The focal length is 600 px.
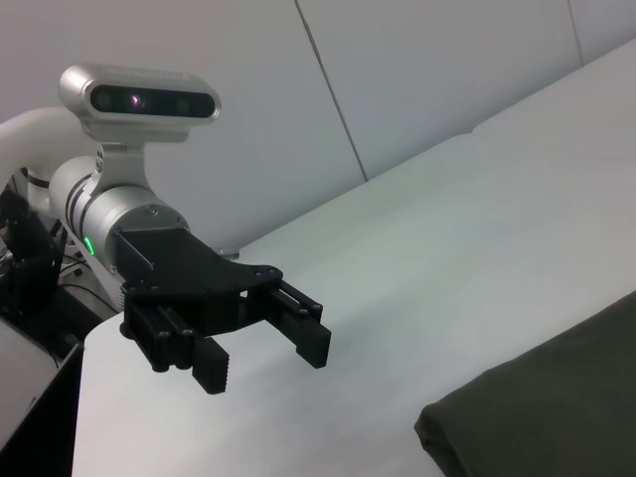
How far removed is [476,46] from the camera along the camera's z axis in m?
0.887

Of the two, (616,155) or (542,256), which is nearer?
(542,256)

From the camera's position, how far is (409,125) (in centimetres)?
89.2

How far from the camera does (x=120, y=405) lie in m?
0.584

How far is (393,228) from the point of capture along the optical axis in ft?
2.298

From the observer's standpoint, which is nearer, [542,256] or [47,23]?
[542,256]

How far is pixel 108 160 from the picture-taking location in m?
0.387

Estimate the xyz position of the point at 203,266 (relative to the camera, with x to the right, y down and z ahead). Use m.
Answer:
(-0.068, 0.015, 0.341)

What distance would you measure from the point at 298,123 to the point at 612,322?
0.531 m

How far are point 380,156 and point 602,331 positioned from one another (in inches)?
20.76

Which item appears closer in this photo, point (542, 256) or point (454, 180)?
point (542, 256)

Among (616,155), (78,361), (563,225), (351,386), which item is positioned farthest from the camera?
(78,361)

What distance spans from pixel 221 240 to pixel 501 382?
53.0 cm

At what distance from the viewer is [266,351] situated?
0.565 m

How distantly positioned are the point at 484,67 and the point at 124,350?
63.9 cm

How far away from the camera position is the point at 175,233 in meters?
0.380

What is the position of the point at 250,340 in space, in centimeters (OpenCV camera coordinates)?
(-7.2, 9.9, 59.8)

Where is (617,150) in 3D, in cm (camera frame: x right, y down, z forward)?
(31.1, -9.6, 64.3)

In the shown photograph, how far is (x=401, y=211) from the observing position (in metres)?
0.734

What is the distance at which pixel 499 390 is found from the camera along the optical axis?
0.399m

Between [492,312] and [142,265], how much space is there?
10.90 inches

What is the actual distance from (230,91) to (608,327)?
558 mm

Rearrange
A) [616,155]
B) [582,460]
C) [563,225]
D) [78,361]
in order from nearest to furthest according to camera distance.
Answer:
[582,460], [563,225], [616,155], [78,361]
